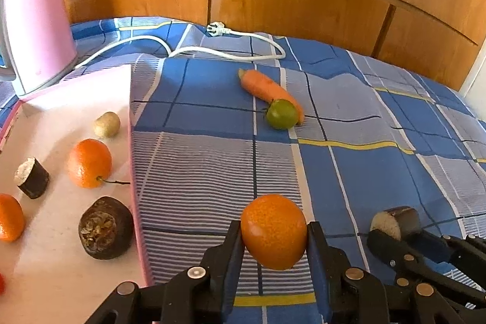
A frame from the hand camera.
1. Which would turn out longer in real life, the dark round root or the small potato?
the dark round root
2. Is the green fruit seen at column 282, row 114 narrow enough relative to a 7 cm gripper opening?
yes
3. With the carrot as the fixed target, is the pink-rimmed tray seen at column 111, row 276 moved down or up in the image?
up
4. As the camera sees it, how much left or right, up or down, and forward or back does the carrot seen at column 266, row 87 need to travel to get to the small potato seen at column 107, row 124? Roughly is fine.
15 cm to the left, 5 cm down, 9 cm back
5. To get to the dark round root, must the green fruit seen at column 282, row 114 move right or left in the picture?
left
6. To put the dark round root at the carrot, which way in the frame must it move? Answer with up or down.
up
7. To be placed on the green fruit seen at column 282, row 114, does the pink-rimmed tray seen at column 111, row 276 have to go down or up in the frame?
up
